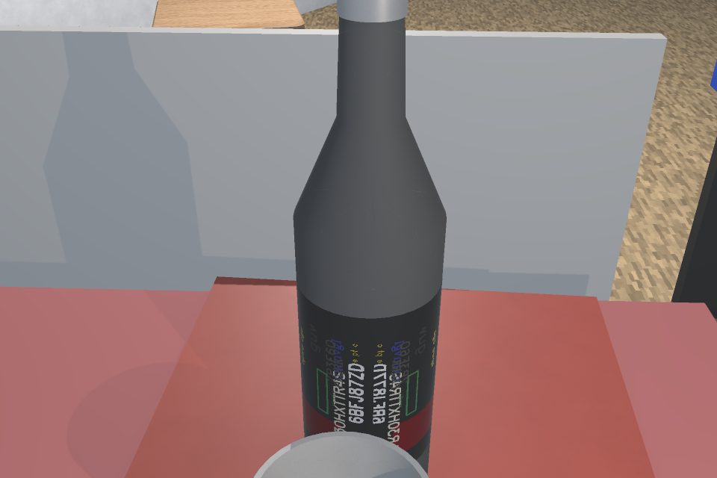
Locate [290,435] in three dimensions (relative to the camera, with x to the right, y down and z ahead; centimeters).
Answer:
(-4.5, 13.1, 48.3)

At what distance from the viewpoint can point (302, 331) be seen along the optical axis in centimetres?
37.9

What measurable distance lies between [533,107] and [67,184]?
53.9 centimetres

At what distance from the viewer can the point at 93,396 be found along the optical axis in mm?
517

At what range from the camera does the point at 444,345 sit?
56.3cm

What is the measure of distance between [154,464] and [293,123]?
17.23 inches

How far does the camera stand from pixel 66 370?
1.773 feet

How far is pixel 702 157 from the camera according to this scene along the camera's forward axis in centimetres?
242.2

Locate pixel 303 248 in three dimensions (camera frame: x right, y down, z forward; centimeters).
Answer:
(-2.6, 0.4, 34.7)

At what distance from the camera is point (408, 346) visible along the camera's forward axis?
36.2 centimetres

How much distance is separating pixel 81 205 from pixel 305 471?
0.623m

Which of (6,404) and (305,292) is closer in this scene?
(305,292)

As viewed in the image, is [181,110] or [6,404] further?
[181,110]

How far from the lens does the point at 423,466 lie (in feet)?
1.399

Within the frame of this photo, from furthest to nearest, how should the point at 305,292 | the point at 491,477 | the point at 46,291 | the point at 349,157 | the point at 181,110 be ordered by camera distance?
1. the point at 181,110
2. the point at 46,291
3. the point at 491,477
4. the point at 305,292
5. the point at 349,157

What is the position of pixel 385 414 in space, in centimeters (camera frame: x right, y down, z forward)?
(1.4, 9.2, 38.1)

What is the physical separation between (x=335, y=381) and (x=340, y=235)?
0.086 meters

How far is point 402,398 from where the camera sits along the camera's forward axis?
37.9 centimetres

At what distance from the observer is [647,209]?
6.927 feet

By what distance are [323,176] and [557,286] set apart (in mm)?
629

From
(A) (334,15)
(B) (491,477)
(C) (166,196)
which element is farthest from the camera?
(A) (334,15)

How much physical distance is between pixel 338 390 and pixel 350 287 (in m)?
0.067
